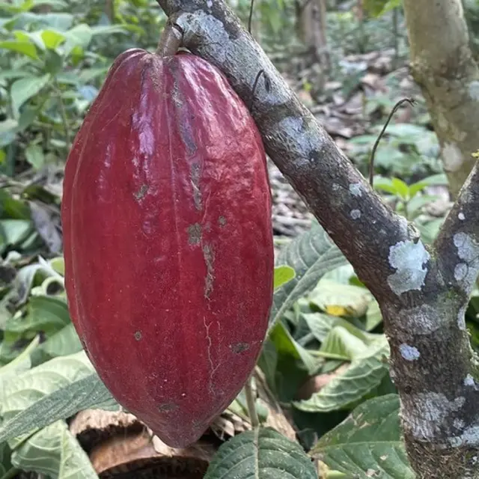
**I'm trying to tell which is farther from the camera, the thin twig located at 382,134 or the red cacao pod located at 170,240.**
The thin twig is farther.

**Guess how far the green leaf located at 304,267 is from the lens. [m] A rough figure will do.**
Estimated at 0.70 m.

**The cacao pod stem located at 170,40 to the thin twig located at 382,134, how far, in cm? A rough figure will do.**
I'd say 12 cm.

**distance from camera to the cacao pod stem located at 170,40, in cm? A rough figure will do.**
Somewhere near 44 cm.

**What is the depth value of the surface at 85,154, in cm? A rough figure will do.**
Maybe 43 cm.

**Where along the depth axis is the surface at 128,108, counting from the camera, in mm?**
It's 427 mm away.

